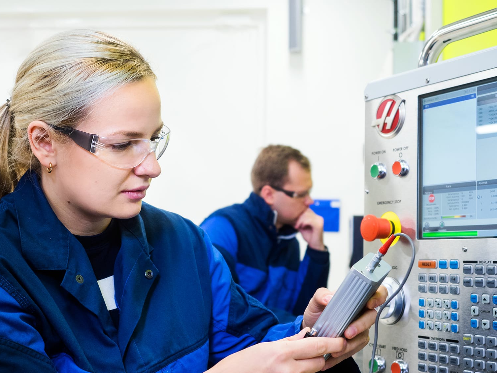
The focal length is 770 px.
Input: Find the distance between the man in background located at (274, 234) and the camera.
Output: Estimated at 218cm.
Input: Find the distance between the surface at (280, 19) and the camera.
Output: Estimated at 269cm.
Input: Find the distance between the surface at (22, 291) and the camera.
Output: Estimated at 93cm.
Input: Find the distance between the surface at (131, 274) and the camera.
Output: Estimated at 107cm.
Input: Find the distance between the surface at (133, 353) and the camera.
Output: Estimated at 102cm.
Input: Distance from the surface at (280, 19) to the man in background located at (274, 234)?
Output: They're about 90cm apart.
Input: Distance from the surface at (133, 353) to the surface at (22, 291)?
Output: roughly 18cm
